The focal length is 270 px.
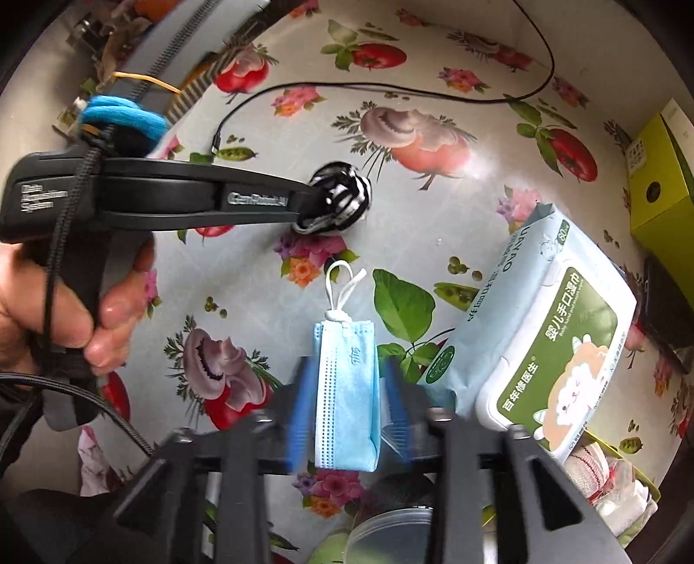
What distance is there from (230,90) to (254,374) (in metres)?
0.31

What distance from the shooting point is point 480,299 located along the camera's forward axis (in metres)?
0.14

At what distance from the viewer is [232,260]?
201 millimetres

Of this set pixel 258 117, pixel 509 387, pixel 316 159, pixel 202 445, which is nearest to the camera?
pixel 202 445

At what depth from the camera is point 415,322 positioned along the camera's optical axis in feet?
0.56

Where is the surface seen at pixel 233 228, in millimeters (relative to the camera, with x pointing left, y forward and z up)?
(95, 206, 56)

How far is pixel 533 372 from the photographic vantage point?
3.60 inches

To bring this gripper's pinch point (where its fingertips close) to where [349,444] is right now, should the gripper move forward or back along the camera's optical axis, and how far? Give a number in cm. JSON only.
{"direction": "back", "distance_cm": 2.2}

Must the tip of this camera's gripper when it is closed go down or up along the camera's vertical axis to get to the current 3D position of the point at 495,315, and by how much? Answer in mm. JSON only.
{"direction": "up", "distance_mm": 27}

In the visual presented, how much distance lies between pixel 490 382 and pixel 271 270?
0.527ft

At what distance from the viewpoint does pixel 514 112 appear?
18.7 centimetres

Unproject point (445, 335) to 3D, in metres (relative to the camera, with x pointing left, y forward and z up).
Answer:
(-0.065, 0.165, -0.027)

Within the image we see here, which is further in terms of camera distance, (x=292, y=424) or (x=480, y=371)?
(x=480, y=371)

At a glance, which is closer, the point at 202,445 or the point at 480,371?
the point at 202,445

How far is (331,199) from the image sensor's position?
0.16m

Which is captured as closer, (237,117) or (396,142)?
(396,142)

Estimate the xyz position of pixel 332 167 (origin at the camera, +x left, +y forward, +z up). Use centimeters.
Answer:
(1.0, 17.2, 8.9)

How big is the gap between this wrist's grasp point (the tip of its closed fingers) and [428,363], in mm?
63

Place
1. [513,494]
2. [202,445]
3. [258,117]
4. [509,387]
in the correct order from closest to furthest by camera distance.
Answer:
[513,494] → [202,445] → [509,387] → [258,117]

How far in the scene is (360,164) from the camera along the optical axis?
0.20m

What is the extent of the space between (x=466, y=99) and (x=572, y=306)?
0.748ft

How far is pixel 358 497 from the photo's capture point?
15.3 centimetres

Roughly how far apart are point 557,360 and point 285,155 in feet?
0.81

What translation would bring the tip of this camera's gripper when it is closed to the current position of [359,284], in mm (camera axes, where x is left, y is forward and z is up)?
(-8, 51, 43)

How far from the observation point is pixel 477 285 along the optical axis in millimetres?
166

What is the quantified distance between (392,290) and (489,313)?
69 mm

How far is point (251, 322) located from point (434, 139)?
21.1 cm
